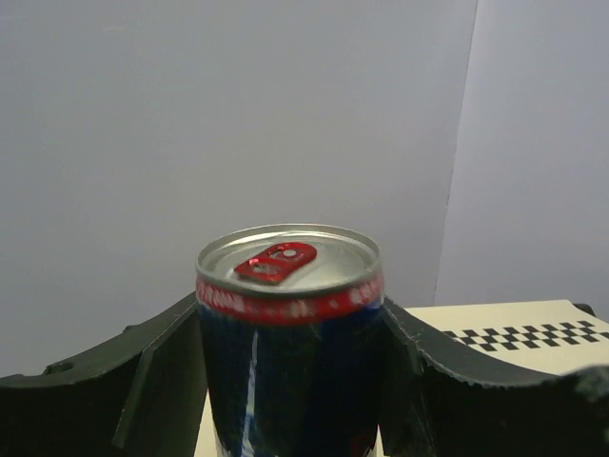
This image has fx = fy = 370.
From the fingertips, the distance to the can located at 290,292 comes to 5.2 cm.
